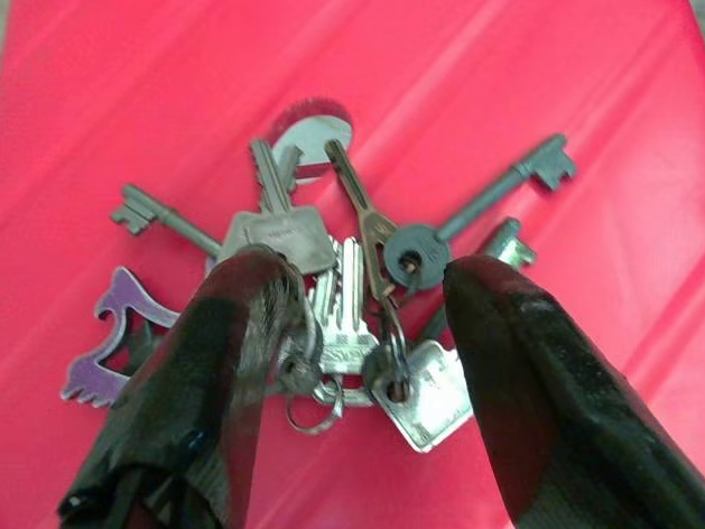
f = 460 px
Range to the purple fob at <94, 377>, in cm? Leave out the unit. 12.1
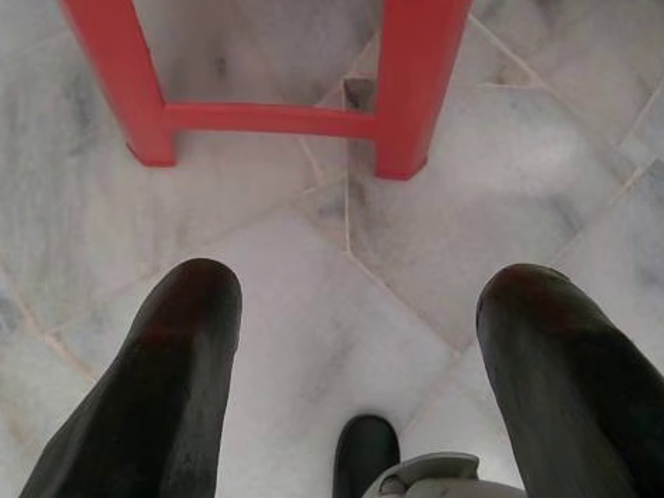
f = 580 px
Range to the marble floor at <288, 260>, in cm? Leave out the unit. 64.2
